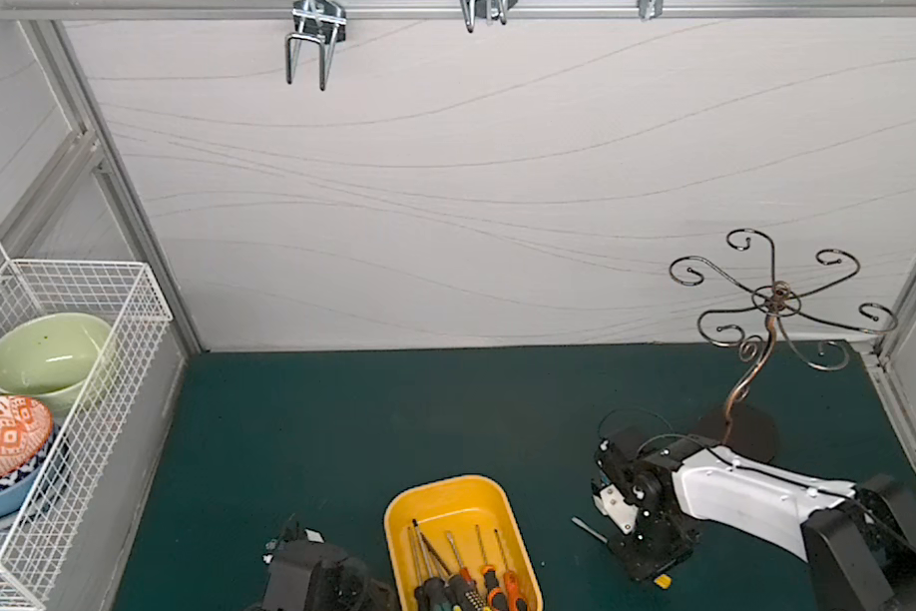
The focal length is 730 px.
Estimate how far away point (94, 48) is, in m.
0.876
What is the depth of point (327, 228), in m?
1.076
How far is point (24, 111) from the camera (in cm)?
88.2
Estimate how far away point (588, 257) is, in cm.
114.4
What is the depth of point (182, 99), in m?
0.921
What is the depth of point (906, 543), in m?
0.552
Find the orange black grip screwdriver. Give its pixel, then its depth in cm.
(517, 610), 90.6 cm
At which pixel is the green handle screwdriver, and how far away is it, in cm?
(437, 598), 90.9 cm
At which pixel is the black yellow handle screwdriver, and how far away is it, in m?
(426, 590), 0.920 m
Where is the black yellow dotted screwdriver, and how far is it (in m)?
(474, 606), 0.890 m
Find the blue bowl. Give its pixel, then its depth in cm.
(2, 495), 58.5 cm
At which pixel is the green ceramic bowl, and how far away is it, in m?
(53, 355), 0.749 m
